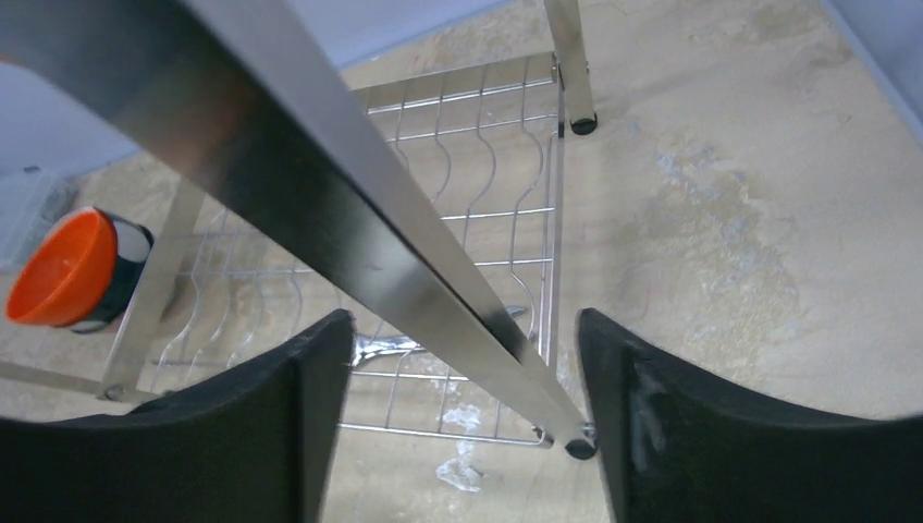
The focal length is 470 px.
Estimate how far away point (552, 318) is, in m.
0.35
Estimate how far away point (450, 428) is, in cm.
34.5
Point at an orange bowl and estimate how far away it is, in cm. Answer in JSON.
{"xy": [36, 305], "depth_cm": 42.3}
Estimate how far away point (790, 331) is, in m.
0.30
